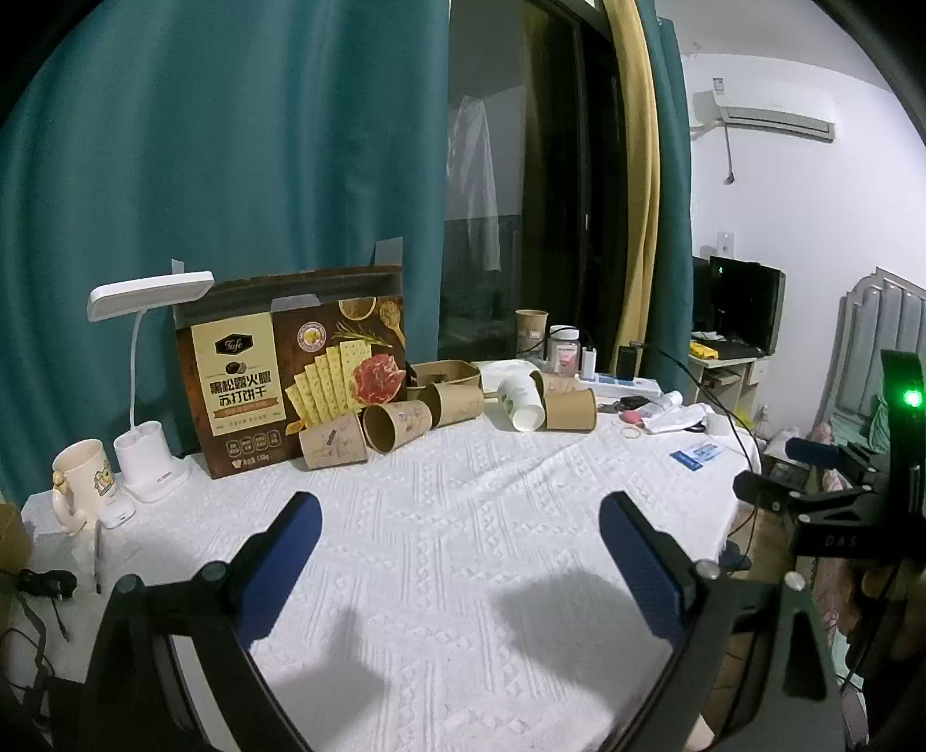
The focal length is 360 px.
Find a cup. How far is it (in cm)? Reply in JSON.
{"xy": [390, 424], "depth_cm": 51.9}
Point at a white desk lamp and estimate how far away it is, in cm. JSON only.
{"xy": [159, 474], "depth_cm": 37.1}
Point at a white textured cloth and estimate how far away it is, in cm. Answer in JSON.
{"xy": [461, 609], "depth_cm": 26.8}
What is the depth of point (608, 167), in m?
1.027
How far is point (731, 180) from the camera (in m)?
1.385
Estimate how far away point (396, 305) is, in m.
0.519
